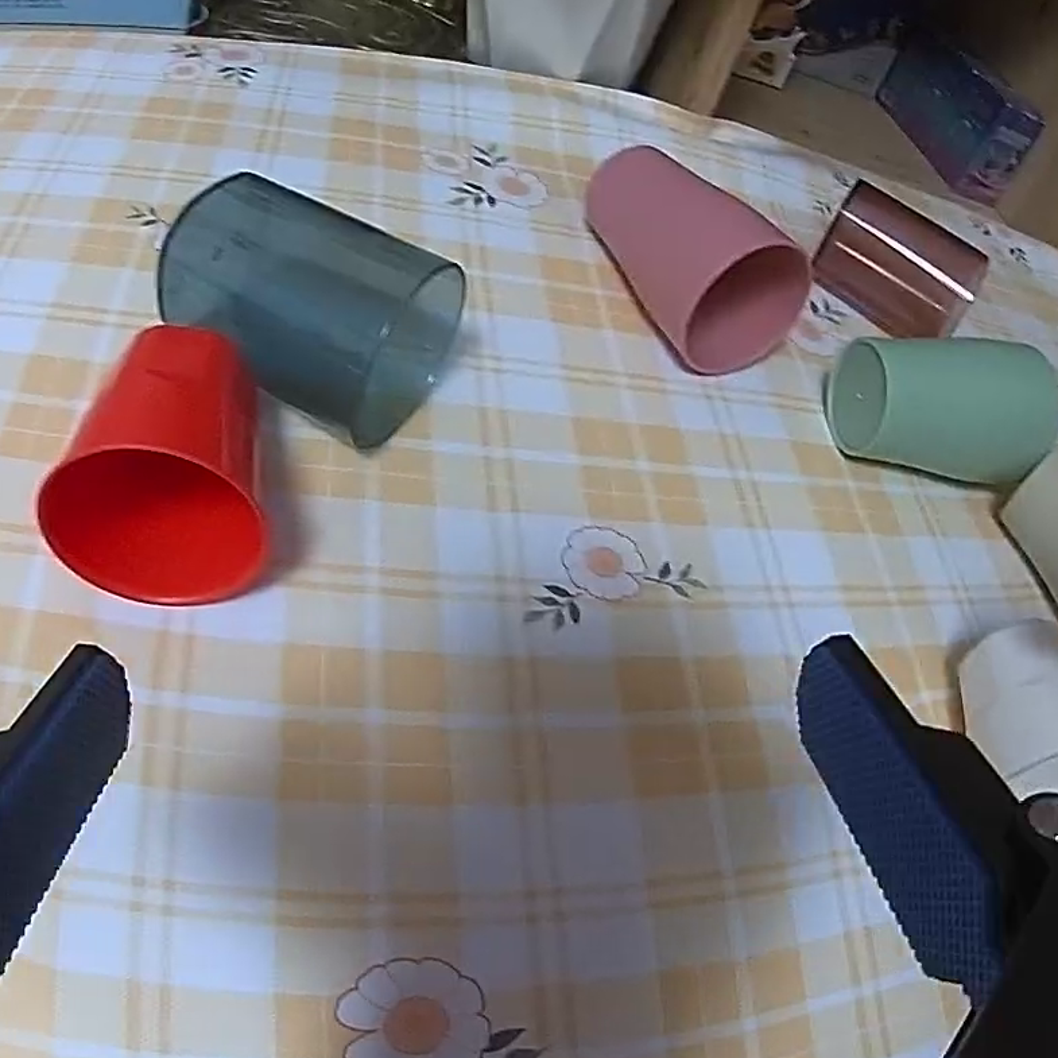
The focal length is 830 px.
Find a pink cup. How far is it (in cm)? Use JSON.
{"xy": [662, 244], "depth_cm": 34.7}
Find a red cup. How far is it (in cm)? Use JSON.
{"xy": [152, 512], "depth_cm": 24.1}
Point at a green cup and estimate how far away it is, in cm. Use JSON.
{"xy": [961, 409], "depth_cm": 31.8}
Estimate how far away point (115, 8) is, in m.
0.522
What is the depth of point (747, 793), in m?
0.235
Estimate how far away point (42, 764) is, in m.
0.083
